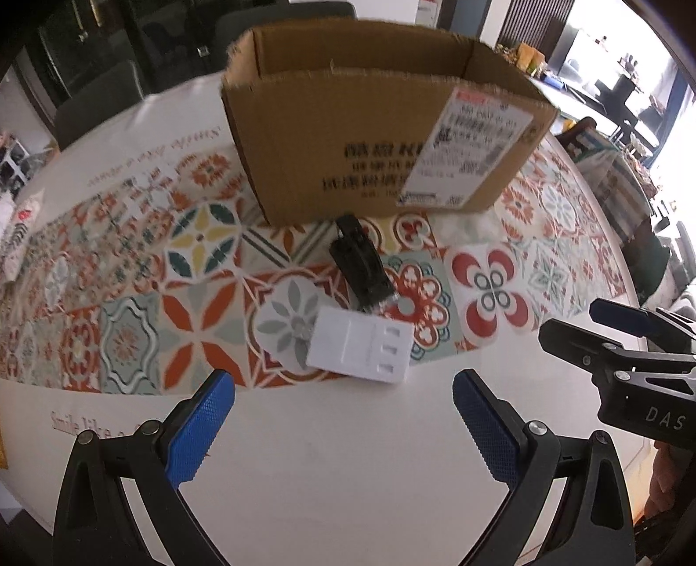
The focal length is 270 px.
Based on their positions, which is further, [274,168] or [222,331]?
[222,331]

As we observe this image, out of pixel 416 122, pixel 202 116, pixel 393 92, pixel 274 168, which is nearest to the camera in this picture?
pixel 393 92

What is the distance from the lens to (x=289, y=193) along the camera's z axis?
200 millimetres

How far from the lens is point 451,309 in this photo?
223mm

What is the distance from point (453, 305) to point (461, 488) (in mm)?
165

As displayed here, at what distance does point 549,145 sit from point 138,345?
2.189ft

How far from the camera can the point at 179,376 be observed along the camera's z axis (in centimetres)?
19.0

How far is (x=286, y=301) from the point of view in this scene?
219 mm

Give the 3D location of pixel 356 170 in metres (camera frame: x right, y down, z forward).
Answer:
(0.006, -0.082, 0.184)

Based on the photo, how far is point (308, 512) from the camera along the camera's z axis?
15.6cm

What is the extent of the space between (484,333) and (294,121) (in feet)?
0.728

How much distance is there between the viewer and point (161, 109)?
1.119ft

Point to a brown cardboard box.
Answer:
(382, 141)

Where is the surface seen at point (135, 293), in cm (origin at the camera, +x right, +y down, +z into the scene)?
(-21.7, 0.8, 21.4)

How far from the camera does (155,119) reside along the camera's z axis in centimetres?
32.8

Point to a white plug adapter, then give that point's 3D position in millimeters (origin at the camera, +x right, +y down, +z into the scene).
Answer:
(362, 348), at (11, 47, 192)

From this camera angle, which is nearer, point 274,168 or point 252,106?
point 252,106

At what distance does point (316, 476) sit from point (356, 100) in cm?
25.7

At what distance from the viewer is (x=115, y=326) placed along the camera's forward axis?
0.200 metres
